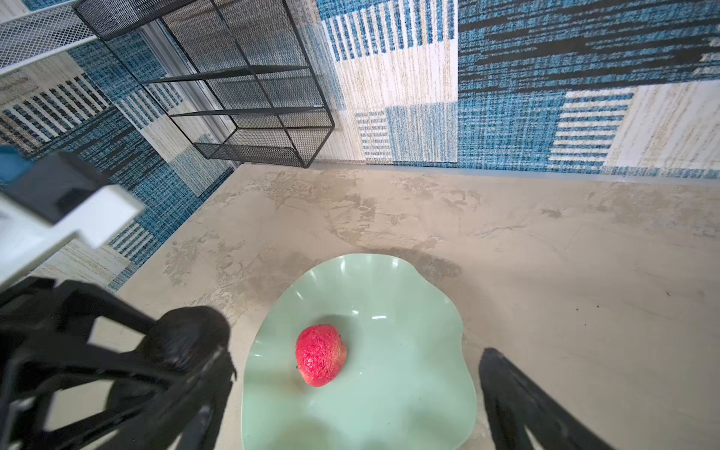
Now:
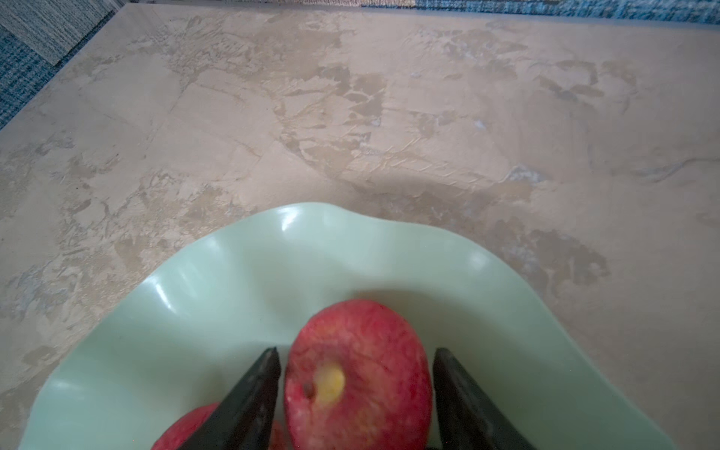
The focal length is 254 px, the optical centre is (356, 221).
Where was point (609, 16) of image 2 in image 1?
[479, 168]
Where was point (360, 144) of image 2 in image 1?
[365, 229]
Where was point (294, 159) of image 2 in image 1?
[334, 237]
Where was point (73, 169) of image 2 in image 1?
[221, 248]
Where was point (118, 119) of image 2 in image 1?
[243, 223]
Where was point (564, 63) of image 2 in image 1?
[453, 191]
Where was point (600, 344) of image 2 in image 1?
[455, 297]
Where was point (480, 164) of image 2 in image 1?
[415, 234]
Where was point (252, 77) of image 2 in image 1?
[312, 201]
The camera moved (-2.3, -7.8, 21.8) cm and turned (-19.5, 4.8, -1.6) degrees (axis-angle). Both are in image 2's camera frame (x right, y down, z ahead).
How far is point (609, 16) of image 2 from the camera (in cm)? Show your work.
Same point in image 1: (479, 168)
Lens distortion: small, but non-square pixels can throw off triangulation
Depth by eye ≈ 22.1 cm
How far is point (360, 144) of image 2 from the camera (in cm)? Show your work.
Same point in image 1: (365, 229)
Lens distortion: small
With the camera's turn undone = (365, 229) rotated by (19.5, -4.8, 1.6) degrees = (344, 140)
Shift in x = 344 - 360 = -16 px
Pixels from centre = 344 - 356 = -12 px
Depth = (focal length × move right - pixels from centre × move ahead) / shift = (254 × (-2.3) - (-12) × 21.8) / (-16) = (-584.2 - (-261.6)) / (-16) = -322.6 / (-16) = 20.2 cm
